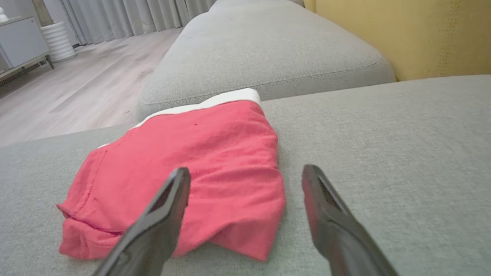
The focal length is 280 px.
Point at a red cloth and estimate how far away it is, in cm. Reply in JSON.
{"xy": [215, 140], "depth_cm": 23.2}
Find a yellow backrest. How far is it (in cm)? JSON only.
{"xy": [471, 1], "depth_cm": 40.9}
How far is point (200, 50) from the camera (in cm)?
70.4
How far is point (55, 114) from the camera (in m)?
1.595
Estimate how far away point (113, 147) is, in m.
0.253
